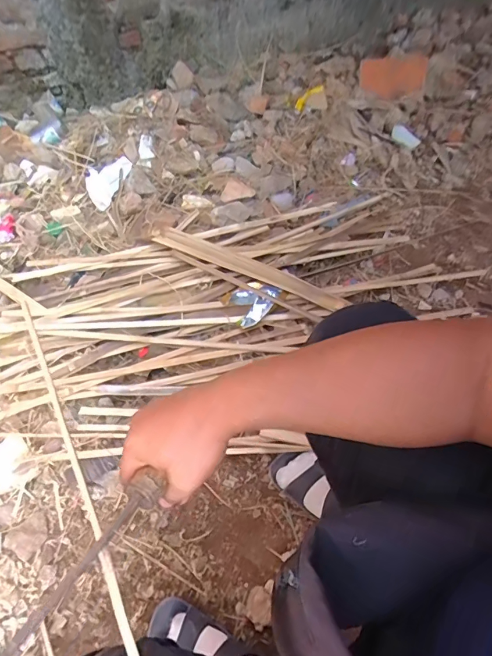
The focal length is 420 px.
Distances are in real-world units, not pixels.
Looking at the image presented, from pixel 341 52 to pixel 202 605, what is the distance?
5.851ft

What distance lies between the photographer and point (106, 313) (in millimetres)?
862

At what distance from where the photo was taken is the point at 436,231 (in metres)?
1.07

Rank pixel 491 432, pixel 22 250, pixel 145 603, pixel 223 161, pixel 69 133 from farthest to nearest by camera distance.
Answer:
pixel 69 133, pixel 223 161, pixel 22 250, pixel 145 603, pixel 491 432

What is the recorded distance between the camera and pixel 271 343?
861 mm

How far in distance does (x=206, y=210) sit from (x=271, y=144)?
320 millimetres

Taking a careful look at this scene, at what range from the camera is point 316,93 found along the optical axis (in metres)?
1.37

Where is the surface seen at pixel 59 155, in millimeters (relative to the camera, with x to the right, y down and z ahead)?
(-540, -498, 1205)

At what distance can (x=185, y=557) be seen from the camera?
0.70 m

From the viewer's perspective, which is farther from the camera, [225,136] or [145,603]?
[225,136]

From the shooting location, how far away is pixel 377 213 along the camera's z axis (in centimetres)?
109.1

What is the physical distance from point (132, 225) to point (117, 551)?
737 millimetres

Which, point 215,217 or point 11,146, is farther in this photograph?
point 11,146

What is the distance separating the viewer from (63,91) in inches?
51.25

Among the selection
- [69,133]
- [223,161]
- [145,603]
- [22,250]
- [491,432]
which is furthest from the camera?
[69,133]

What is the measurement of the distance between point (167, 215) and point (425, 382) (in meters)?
0.91

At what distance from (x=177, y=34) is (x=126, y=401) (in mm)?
1205

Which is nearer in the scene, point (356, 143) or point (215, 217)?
point (215, 217)

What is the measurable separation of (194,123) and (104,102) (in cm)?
33.5

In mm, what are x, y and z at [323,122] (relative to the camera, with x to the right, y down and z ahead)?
(224, -592, 1201)

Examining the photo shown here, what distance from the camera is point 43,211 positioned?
3.529 feet

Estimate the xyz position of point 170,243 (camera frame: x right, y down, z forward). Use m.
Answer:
(-0.169, -0.189, 0.933)

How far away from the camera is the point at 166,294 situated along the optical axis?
90.4 cm
